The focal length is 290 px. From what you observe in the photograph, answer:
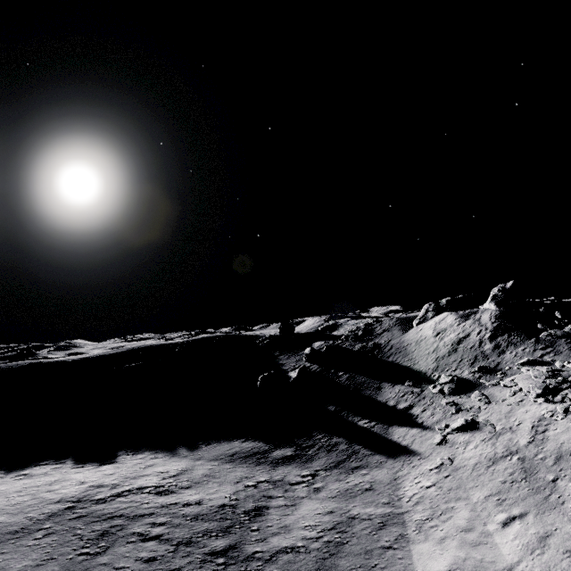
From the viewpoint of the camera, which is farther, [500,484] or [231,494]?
[231,494]

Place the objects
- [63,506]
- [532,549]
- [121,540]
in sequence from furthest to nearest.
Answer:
[63,506] → [121,540] → [532,549]

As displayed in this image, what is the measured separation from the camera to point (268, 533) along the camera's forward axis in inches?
566

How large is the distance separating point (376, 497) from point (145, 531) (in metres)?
12.7

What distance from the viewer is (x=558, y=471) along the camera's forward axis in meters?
14.7

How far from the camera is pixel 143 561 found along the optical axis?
12609mm

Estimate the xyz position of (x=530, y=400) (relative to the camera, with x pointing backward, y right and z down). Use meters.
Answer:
(-20.30, 17.41, 8.15)

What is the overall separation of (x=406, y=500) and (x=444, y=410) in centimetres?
937

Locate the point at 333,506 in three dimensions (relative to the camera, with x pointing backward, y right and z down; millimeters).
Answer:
(-16406, 2743, 12689)

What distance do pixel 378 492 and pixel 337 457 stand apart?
448 cm

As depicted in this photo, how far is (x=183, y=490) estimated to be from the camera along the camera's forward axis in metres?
18.4

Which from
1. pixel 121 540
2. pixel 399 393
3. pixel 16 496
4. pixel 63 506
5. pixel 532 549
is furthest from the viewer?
pixel 399 393

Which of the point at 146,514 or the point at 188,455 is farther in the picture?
the point at 188,455

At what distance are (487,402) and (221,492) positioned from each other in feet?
66.5

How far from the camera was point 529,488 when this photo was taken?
47.6 ft

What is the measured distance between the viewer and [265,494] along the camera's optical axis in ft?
58.4

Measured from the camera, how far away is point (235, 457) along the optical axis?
910 inches

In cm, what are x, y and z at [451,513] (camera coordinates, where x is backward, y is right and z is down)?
(-1463, 848, 1168)

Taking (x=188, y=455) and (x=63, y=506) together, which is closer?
(x=63, y=506)

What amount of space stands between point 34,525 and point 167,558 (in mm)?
8556

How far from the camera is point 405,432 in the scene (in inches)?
888

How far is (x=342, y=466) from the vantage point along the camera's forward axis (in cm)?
2044

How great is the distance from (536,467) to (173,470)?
22.9 metres
